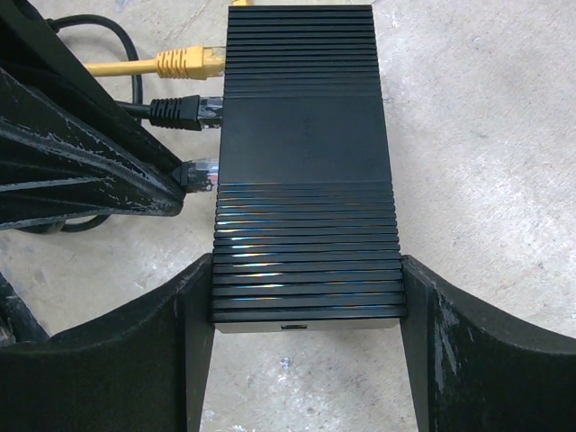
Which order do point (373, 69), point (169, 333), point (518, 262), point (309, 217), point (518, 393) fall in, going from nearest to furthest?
point (518, 393), point (169, 333), point (309, 217), point (373, 69), point (518, 262)

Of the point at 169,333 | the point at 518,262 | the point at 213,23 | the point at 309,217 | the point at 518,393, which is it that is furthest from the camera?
the point at 213,23

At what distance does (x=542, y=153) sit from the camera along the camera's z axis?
0.627 feet

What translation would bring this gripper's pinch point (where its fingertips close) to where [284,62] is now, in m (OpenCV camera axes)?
(-0.009, -0.093, 0.017)

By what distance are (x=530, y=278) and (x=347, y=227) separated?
11.3 cm

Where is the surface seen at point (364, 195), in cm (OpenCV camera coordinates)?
(2.8, -0.7, 14.2)

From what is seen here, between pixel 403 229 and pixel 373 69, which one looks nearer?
pixel 373 69

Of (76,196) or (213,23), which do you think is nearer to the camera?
(76,196)

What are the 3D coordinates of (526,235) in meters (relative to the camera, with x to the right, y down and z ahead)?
(0.120, 0.010, 0.188)

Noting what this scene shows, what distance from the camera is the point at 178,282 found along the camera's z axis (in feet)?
0.42

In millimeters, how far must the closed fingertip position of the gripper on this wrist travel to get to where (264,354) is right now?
81

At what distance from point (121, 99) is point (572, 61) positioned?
0.857 ft

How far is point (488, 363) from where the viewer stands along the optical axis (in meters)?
0.09

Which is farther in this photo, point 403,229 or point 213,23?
point 213,23

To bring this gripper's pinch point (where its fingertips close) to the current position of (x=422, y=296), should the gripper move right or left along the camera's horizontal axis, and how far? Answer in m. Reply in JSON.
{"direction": "right", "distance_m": 0.034}

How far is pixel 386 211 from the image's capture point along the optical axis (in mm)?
140

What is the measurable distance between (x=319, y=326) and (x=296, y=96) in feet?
0.29

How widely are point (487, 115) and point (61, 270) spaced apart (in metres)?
0.26

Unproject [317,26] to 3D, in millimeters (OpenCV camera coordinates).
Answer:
(13, -83, 171)

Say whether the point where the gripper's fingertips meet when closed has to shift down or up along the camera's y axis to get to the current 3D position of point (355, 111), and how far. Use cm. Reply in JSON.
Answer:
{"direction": "up", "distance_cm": 7.0}

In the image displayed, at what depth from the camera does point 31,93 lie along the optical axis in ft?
0.35

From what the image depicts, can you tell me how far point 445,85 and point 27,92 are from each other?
188 millimetres

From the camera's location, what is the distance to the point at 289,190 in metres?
0.14

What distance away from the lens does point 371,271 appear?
133 mm

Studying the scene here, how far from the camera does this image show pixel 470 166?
0.652 ft

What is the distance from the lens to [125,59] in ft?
0.85

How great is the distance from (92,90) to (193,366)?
95 mm
